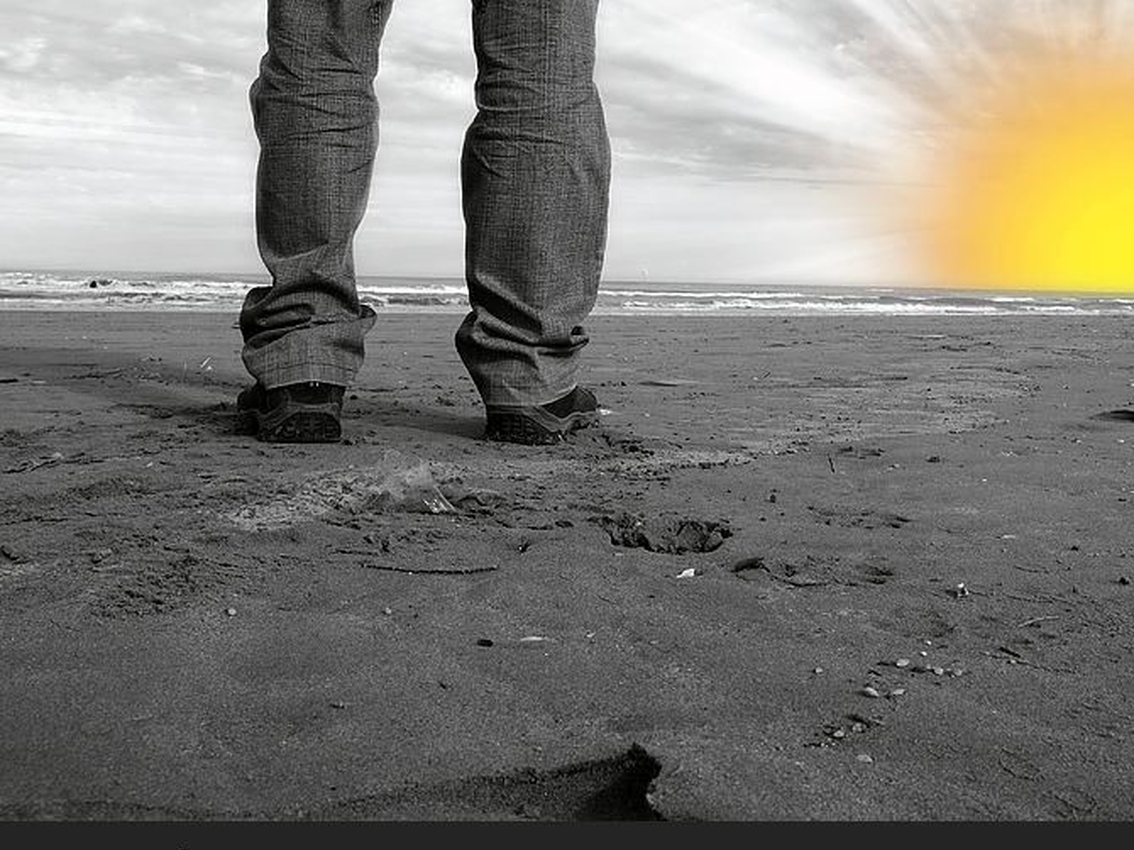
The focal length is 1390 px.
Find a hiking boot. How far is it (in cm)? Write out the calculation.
Location: (293, 412)
Opposite edges: (239, 410), (341, 413)
Span in the image = √((341 - 239)² + (413 - 410)²) = 102 px
True span ≈ 13.0 cm
Distance from the camera = focal length · true span / span in the image = 1390 · 13.0 / 102 = 177.2 cm
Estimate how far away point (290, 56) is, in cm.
177.8
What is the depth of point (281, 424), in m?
1.76
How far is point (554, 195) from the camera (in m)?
1.86
